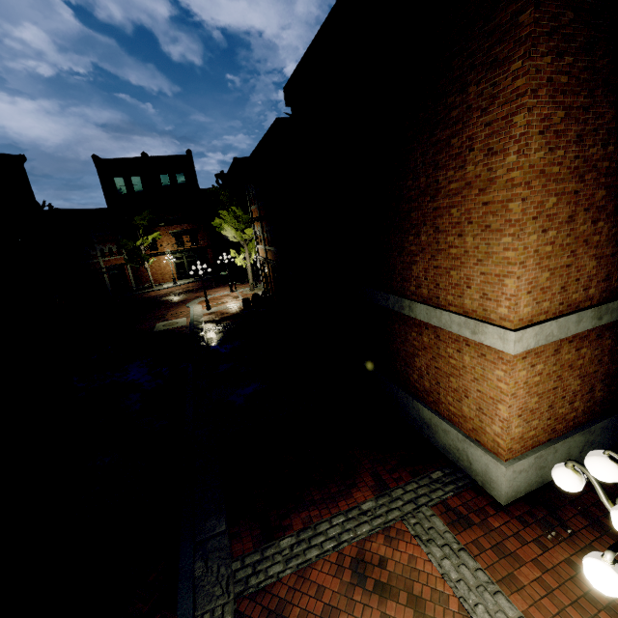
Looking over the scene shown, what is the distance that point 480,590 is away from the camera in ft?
15.2

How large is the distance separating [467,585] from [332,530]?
225 centimetres

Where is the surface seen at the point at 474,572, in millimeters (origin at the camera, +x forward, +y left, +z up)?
(4863, -2606, -4141)

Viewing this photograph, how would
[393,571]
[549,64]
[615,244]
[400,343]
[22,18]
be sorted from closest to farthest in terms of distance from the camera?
1. [549,64]
2. [393,571]
3. [615,244]
4. [400,343]
5. [22,18]

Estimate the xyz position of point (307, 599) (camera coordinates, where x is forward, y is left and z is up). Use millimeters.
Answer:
(4809, 23, -4516)

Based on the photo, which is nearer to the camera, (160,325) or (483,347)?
(483,347)

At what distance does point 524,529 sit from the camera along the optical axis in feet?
17.7

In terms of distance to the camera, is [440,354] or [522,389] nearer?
[522,389]

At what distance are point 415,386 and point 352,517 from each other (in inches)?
134

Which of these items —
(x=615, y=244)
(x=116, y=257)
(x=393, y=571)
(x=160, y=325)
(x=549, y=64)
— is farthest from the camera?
(x=116, y=257)

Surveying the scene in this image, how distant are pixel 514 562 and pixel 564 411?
2.90m

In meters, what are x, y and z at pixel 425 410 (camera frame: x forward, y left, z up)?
(7.62, -2.87, -2.51)

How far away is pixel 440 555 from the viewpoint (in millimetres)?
5152

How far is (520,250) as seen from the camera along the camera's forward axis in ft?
15.4

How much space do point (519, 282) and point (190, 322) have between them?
1957 centimetres

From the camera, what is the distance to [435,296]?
21.7ft

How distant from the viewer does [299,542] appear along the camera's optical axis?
566 centimetres

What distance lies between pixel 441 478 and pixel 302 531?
122 inches

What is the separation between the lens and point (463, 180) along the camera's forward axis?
17.5ft

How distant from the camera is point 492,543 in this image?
527cm

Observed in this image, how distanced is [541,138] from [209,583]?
8.61m

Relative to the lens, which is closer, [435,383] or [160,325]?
[435,383]

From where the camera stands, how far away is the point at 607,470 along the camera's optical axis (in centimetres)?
253
